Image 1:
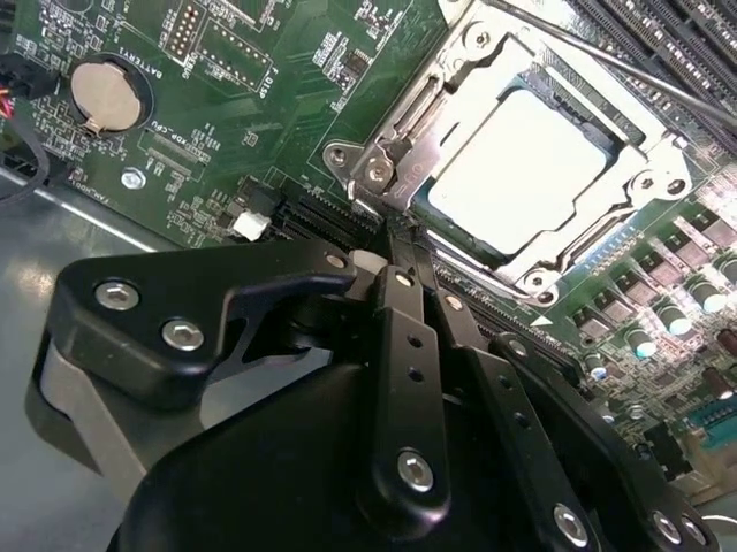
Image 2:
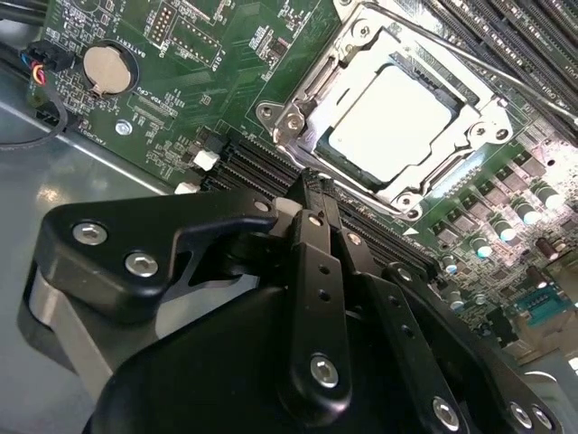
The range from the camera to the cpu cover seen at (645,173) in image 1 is 13.7 cm.
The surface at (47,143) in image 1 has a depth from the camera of 14.7 cm.
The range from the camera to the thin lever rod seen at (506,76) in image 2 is 14.8 cm.
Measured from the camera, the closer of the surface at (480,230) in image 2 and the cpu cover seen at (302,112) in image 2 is the cpu cover seen at (302,112) in image 2.
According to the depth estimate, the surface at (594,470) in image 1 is 9.1 cm from the camera.
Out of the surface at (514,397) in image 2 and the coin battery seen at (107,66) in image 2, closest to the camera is the surface at (514,397) in image 2.
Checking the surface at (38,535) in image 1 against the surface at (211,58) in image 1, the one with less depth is the surface at (211,58) in image 1.
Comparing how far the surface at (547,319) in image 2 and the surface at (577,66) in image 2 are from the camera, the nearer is the surface at (577,66) in image 2.
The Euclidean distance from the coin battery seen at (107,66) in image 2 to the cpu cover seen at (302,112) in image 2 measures 8.5 cm.
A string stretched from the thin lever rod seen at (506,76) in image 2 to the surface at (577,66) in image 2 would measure 2.8 cm.
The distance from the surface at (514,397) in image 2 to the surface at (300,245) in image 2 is 6.2 cm.
